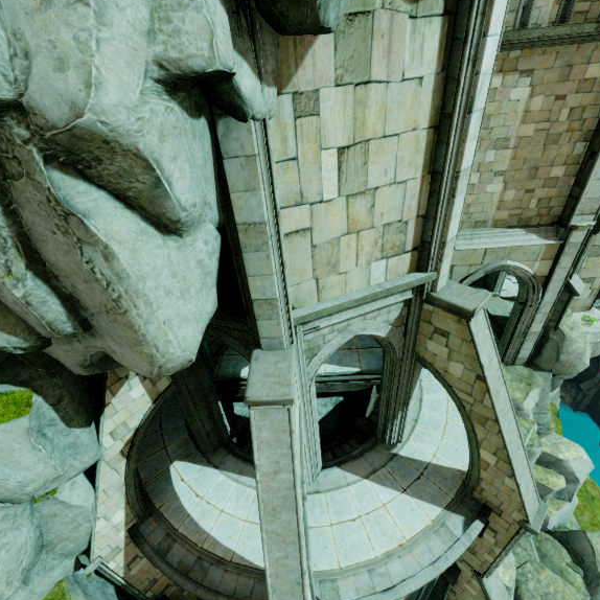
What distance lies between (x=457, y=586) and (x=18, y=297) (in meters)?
18.2

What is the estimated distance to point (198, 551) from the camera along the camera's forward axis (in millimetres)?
9656

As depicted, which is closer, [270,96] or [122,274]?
[122,274]

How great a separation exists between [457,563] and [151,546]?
444 inches

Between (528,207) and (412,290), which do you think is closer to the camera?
(412,290)

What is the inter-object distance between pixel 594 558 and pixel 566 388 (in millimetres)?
16670

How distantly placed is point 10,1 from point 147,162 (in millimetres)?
1360

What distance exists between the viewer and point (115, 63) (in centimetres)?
284

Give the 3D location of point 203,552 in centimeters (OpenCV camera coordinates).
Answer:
(-281, 733, 963)

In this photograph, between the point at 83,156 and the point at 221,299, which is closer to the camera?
the point at 83,156

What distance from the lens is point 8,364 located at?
6.22 meters

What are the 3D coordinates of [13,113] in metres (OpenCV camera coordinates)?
(-2.49, -1.62, 2.89)

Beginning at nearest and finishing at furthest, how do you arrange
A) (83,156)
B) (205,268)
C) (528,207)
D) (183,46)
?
(183,46), (83,156), (205,268), (528,207)

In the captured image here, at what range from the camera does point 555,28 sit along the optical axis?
7992 mm

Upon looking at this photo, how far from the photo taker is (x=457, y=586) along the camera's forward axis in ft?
45.2

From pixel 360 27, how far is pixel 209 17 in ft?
8.67

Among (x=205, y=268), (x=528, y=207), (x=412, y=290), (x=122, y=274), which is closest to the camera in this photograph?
(x=122, y=274)

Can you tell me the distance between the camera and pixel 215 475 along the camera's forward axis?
11400 millimetres

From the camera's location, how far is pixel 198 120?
3980mm

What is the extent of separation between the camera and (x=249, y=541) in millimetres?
9751

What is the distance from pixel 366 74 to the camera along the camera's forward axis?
5009 mm

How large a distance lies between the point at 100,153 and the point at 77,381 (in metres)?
6.37

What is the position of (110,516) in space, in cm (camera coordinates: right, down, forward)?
(-545, 623, 950)
